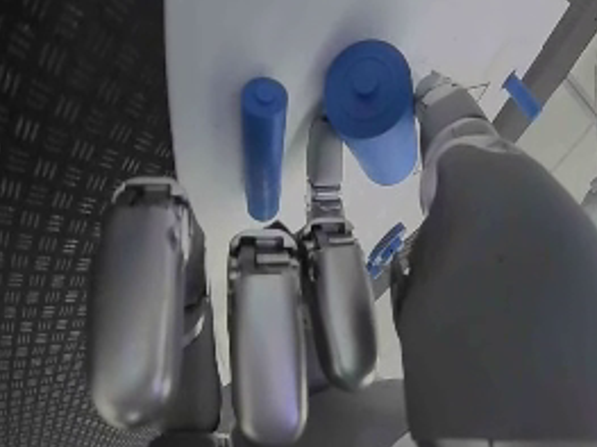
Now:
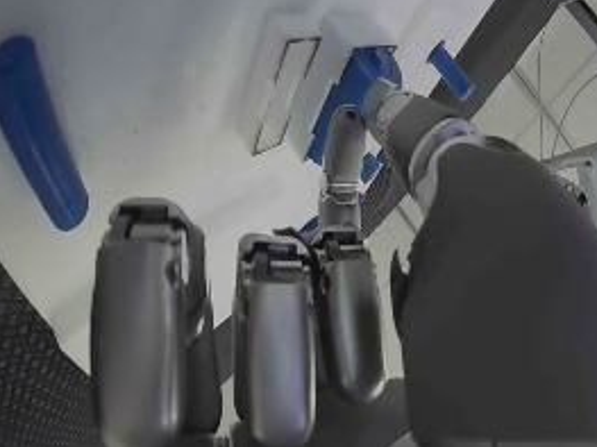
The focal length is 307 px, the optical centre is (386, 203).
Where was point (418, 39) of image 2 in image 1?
[496, 70]
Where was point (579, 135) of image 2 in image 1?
out of view
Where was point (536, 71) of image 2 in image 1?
[593, 84]
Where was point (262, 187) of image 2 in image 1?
[370, 196]
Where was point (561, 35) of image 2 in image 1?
out of view
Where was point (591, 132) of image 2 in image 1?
out of view
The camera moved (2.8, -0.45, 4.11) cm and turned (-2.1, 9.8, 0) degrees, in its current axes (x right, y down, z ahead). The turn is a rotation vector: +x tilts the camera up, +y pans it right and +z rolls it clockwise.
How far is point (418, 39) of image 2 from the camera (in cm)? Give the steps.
Same point in image 1: (496, 70)
Lens distortion: too large to triangulate
Depth by eye ≈ 21.4 cm
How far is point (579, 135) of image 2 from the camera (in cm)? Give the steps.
Same point in image 1: out of view, so can't triangulate
Depth by eye ≈ 119.4 cm
